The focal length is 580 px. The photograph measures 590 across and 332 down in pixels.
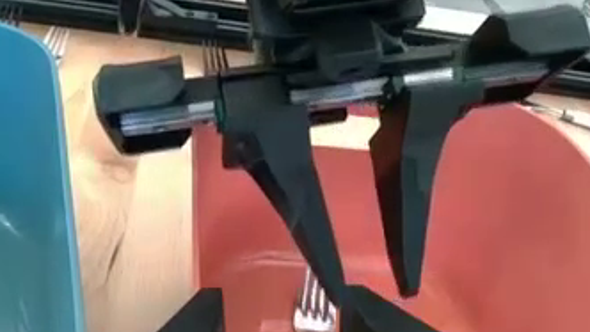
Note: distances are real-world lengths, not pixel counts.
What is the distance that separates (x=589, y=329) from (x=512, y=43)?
143 mm

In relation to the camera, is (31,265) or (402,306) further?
(402,306)

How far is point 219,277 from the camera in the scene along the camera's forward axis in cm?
33.1

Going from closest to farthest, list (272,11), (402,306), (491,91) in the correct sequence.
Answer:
(272,11) → (491,91) → (402,306)

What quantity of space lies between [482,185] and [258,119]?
181mm

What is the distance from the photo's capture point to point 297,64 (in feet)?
0.67

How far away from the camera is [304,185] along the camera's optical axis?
20.7 centimetres

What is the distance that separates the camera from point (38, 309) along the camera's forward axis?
0.926 ft

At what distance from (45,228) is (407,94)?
0.21 meters

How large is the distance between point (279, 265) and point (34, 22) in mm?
358

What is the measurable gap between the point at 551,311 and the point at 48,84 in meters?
0.27

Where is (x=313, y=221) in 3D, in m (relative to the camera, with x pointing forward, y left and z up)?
(0.210, -0.006, -0.020)

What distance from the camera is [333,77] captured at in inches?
8.09

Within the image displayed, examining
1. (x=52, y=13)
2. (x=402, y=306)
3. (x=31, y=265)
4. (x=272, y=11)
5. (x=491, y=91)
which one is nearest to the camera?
(x=272, y=11)

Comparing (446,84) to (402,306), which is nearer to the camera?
(446,84)

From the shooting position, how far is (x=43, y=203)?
0.30 metres

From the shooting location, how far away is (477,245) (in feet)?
1.13

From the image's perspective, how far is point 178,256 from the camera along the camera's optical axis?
34.4 cm

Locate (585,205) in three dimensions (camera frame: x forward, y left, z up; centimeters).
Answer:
(28.9, -13.5, -1.9)

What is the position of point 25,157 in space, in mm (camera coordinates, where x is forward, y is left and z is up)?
(299, 145, 5)

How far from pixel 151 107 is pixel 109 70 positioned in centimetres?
2.0

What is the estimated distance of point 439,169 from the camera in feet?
1.13

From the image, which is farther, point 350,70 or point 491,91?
point 491,91
